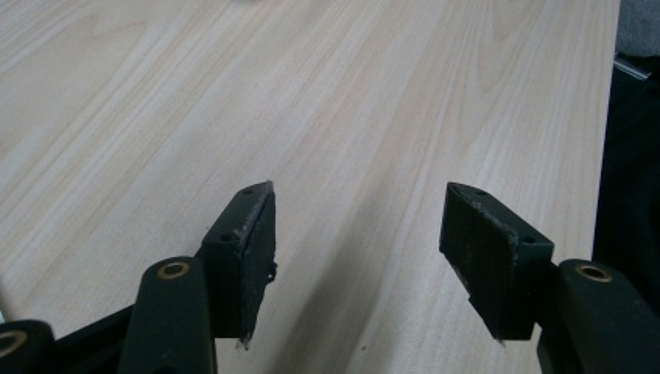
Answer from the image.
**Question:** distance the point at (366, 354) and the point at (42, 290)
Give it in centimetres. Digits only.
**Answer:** 11.5

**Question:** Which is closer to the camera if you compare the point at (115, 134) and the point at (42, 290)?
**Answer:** point at (42, 290)

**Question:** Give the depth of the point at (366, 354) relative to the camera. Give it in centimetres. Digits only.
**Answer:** 12.2

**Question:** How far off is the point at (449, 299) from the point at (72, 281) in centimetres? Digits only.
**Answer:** 13.9

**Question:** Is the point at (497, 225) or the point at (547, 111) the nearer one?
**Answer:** point at (497, 225)

